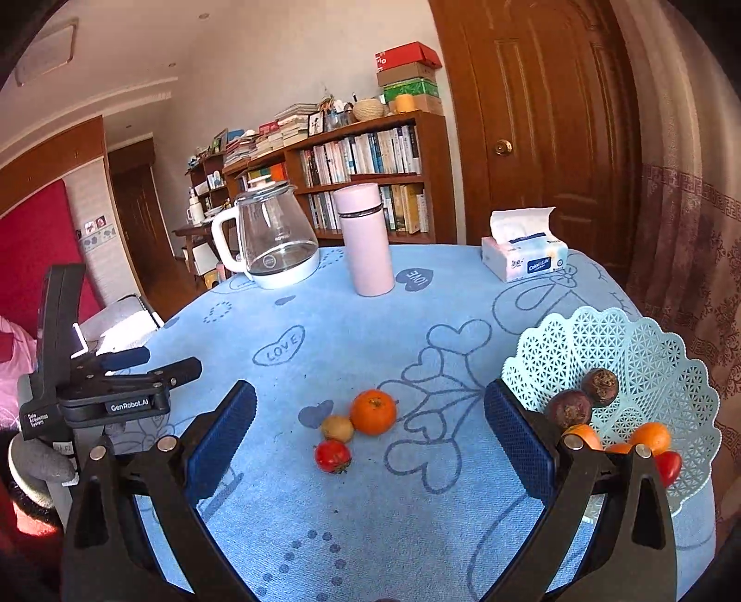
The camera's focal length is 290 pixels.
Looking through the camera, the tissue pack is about 37.7 cm away.
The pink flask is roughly 6.4 cm across.
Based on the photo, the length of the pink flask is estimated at 16.7 cm.
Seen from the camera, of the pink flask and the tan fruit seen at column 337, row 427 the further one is the pink flask.
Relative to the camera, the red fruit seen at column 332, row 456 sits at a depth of 19.3 cm.
